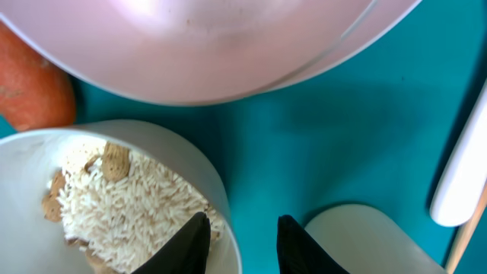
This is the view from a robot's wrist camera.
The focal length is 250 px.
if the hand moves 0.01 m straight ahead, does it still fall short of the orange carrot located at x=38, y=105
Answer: yes
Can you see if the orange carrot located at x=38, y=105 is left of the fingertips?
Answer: yes
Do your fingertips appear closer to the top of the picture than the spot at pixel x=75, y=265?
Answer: yes
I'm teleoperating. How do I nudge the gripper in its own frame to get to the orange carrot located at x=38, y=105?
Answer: 0.084 m left, 0.040 m up and 0.025 m forward
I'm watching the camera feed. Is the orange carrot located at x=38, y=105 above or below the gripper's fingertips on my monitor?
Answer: above
